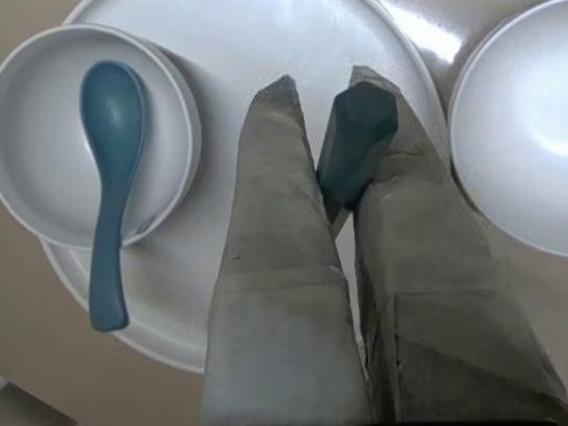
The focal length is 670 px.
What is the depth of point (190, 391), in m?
0.42
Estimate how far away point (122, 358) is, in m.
0.43
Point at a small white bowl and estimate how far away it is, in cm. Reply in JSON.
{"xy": [48, 140], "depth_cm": 38.1}
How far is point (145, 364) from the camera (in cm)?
42.3
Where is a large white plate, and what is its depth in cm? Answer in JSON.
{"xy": [254, 7], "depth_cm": 37.2}
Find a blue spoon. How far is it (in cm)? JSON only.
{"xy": [112, 171], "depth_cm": 37.3}
